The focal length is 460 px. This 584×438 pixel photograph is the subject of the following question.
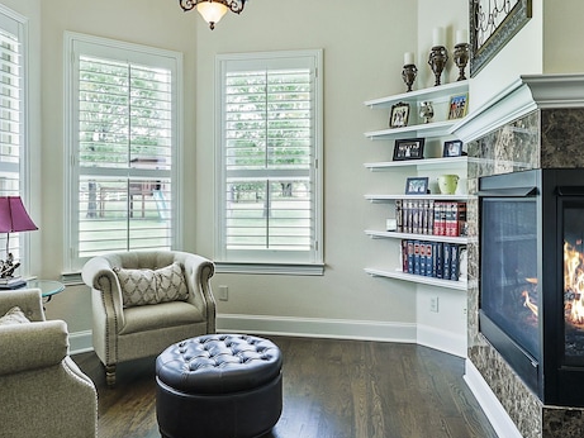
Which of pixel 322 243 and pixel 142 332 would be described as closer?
pixel 142 332

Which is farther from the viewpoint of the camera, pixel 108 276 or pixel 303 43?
pixel 303 43

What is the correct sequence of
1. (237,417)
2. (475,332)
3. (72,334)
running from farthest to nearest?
(72,334)
(475,332)
(237,417)

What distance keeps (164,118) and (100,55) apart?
2.53ft

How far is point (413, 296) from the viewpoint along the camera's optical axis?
14.0 ft

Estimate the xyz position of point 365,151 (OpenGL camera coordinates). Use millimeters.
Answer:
(684, 638, -4277)

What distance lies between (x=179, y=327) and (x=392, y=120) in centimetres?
251

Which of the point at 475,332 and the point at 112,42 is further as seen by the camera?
the point at 112,42

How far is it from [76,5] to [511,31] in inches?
136

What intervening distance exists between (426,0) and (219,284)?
3256 mm

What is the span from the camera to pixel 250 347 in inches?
108

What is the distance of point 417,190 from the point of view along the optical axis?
3.99 m

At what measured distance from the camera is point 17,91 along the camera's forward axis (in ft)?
11.2

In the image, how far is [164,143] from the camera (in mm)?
4329

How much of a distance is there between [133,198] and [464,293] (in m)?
3.01

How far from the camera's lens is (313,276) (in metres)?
4.42

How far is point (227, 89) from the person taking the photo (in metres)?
4.44

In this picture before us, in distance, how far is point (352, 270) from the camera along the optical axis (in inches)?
172

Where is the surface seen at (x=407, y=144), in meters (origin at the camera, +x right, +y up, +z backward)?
(1.02, 0.66, -4.05)

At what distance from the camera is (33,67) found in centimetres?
359

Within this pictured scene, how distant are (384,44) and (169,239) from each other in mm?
2736

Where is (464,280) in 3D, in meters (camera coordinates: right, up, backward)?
(1.37, -0.48, -3.72)

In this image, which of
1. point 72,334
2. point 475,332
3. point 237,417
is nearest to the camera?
point 237,417
